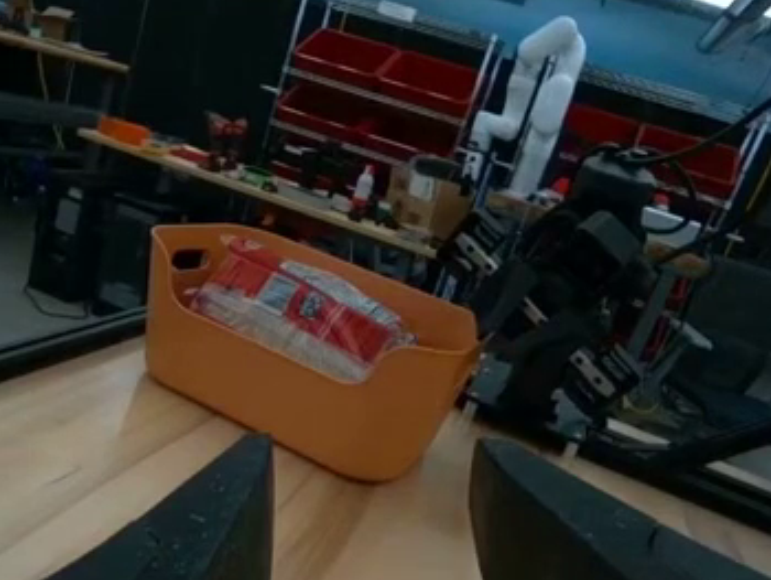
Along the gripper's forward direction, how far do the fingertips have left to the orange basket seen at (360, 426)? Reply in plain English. Still 0.378 m.
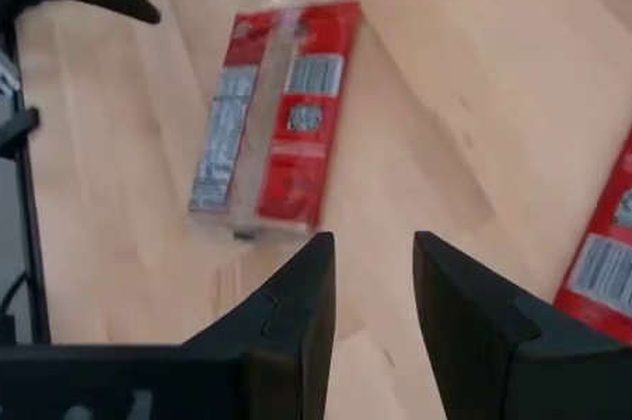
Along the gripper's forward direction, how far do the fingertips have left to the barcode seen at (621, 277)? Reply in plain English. Still 0.076 m.
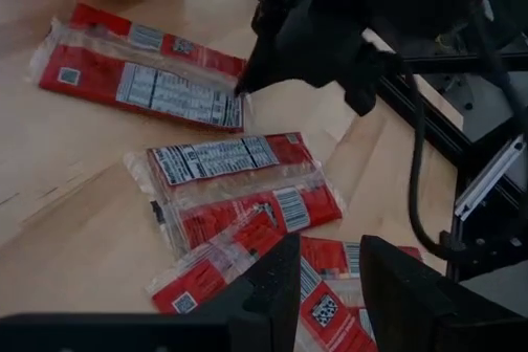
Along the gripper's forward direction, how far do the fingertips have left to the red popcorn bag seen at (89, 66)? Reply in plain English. Still 0.199 m.
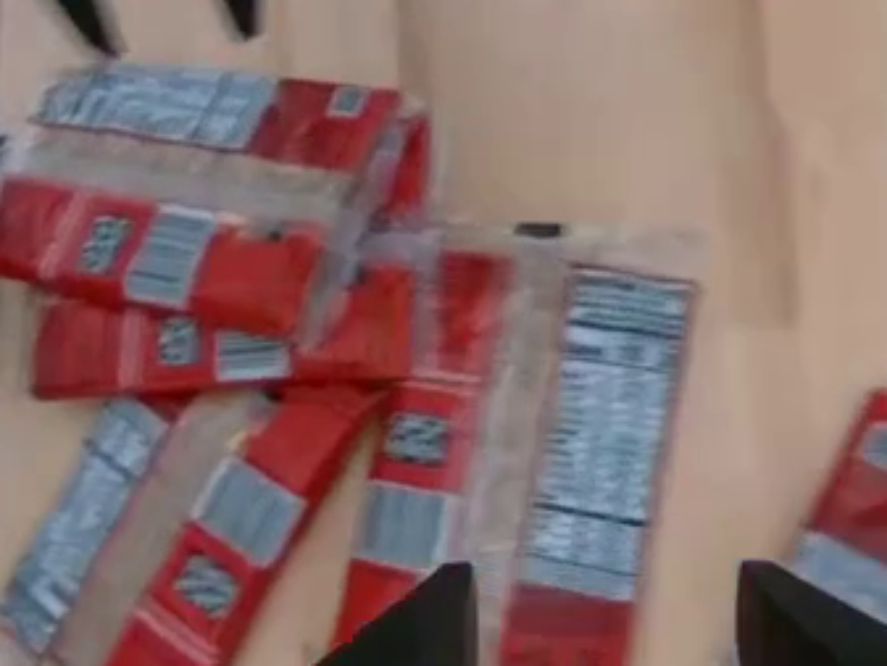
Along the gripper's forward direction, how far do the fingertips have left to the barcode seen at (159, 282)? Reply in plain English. Still 0.209 m.
